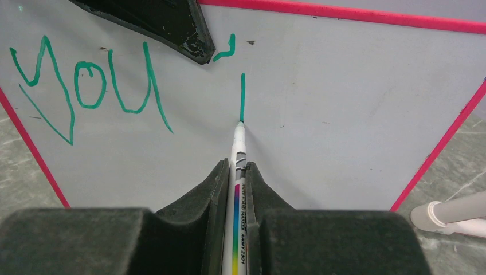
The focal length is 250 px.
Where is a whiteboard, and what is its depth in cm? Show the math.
Position in the image: (361, 87)
Endpoints: (8, 101), (455, 117)
Size in pixels = √((455 − 8)² + (117 − 101)²) = 447 px
True size ≈ 33.7 cm
Depth = focal length × true size / size in pixels = 250 × 33.7 / 447 = 18.8 cm
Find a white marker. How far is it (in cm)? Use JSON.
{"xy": [235, 226], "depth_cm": 10.9}
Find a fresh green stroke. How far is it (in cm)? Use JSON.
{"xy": [225, 54], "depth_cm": 16.0}
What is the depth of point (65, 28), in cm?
15.4
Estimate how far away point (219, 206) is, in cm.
9.3
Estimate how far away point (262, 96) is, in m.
0.179
